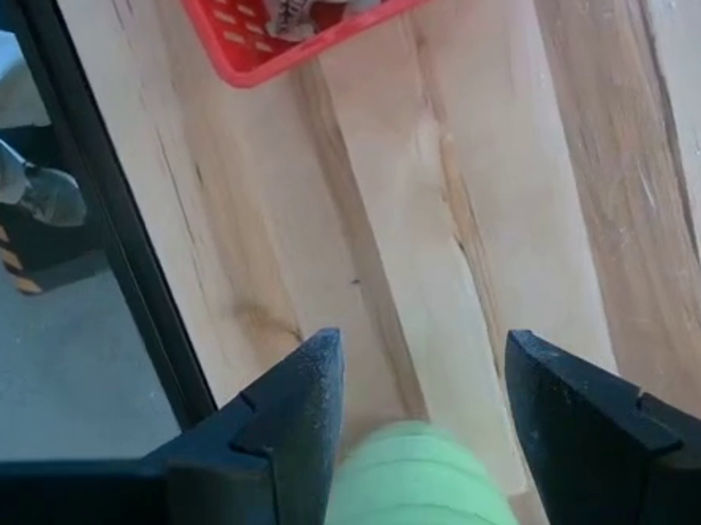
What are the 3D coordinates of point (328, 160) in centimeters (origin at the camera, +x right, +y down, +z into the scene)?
(-0.9, -4.3, 21.6)

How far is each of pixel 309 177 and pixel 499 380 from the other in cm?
12.4

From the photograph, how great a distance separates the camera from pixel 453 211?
21.5cm

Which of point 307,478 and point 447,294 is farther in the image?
point 447,294

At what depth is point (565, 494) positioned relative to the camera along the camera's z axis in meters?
0.078

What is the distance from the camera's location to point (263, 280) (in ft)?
0.752

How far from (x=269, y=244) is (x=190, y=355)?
6.4 centimetres

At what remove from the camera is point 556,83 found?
0.201 metres

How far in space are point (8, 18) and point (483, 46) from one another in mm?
193

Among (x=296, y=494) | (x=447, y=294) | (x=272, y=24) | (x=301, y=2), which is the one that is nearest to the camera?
(x=296, y=494)

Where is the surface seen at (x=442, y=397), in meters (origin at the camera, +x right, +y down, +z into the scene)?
(0.042, 0.062, 0.234)

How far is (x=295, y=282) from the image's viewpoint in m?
0.228

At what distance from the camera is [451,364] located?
23.0 centimetres

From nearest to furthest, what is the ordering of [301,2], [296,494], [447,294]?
[296,494]
[301,2]
[447,294]

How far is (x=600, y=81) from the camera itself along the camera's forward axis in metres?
0.199

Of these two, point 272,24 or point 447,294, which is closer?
point 272,24

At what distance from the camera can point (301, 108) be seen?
21.2 cm

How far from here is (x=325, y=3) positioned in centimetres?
18.2

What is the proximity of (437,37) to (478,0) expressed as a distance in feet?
0.068

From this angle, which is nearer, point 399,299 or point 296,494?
point 296,494

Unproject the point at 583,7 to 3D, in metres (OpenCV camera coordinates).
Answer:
(0.091, -0.100, 0.194)

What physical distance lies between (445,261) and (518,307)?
1.51 inches

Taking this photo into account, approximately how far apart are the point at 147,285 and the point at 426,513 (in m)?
0.152
